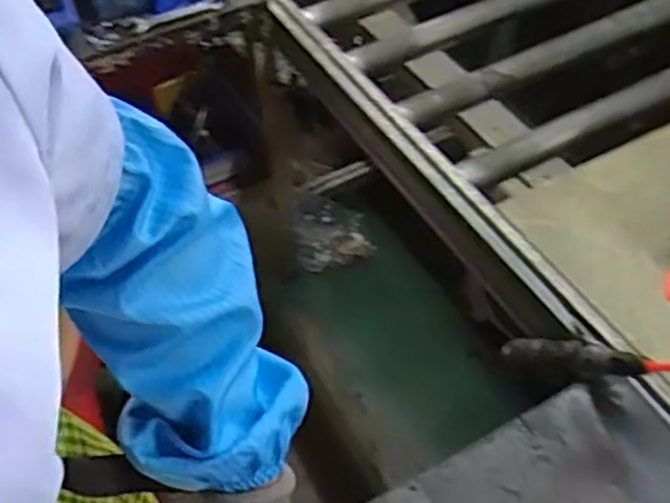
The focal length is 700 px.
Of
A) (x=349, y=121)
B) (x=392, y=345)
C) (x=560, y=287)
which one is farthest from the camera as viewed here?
(x=392, y=345)

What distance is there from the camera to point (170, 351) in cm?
39.3

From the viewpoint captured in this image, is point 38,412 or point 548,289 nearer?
point 38,412

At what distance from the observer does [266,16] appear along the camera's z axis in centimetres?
118.0

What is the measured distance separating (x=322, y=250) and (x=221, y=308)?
141.3 centimetres

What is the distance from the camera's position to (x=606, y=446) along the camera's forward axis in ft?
2.119

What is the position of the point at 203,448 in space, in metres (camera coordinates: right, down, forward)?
(-0.074, 0.111, 0.391)

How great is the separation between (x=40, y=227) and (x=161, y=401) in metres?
0.204

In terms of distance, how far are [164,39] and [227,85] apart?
1.500 ft

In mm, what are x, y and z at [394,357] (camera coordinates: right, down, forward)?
(138, 248, 1631)

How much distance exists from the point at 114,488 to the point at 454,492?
12.90 inches

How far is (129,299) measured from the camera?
0.369m

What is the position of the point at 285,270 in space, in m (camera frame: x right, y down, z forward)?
(-0.131, 0.050, 1.820)

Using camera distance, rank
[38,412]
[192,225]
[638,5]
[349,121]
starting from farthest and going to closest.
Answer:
[638,5] → [349,121] → [192,225] → [38,412]

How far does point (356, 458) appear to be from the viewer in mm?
1490

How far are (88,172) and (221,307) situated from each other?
0.419 ft

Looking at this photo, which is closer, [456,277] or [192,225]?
[192,225]

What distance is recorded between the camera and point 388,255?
69.97 inches

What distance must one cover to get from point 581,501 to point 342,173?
1.252 m

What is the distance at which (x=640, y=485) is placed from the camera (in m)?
0.623

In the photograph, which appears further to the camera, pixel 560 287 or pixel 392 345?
pixel 392 345

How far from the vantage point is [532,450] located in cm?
64.7

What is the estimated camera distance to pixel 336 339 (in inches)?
66.46
